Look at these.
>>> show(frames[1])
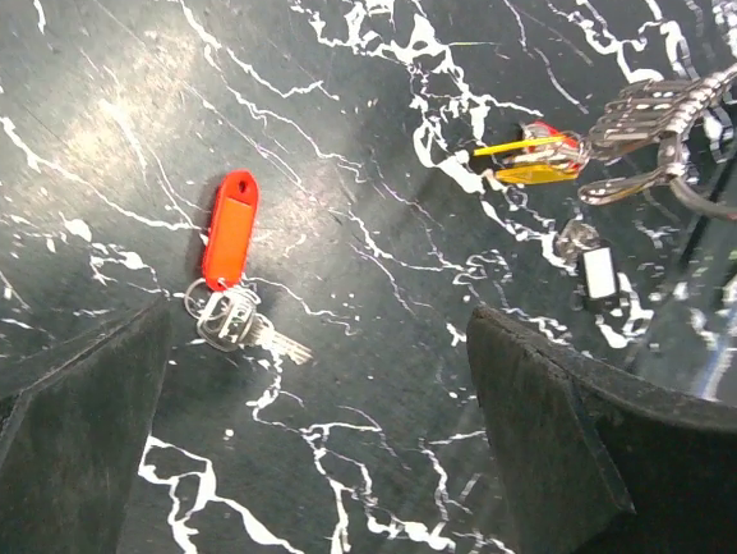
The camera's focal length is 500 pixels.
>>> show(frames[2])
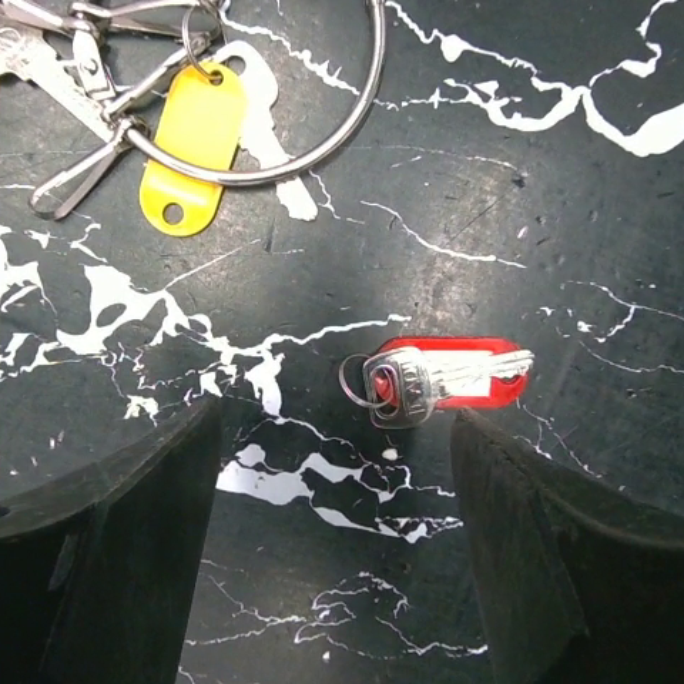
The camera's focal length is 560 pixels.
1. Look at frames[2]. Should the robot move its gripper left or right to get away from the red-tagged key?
Left
